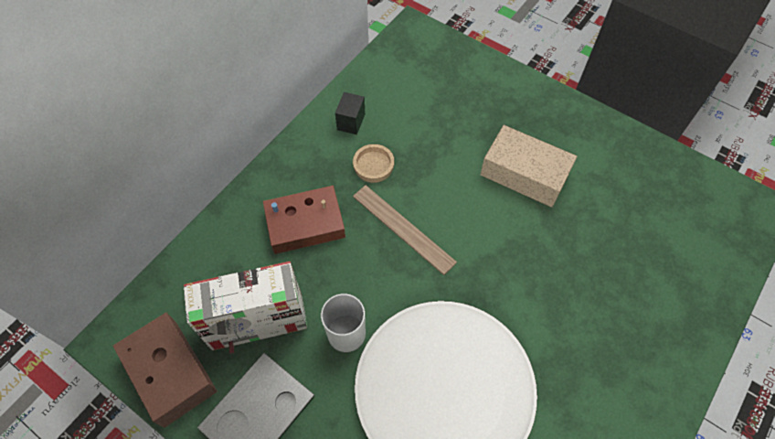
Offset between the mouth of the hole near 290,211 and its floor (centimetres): 1
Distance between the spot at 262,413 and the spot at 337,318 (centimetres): 14
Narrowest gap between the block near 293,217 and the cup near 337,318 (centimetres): 11
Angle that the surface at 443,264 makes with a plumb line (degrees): 89
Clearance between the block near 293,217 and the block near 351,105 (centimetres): 11
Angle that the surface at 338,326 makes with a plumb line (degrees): 89
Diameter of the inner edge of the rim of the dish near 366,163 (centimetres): 5
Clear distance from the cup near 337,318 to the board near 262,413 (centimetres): 6
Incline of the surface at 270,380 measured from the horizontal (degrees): 0
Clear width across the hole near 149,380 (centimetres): 1
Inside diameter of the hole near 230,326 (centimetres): 5
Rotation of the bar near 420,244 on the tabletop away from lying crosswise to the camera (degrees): 44
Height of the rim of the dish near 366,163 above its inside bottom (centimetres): 1
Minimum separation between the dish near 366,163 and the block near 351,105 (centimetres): 3
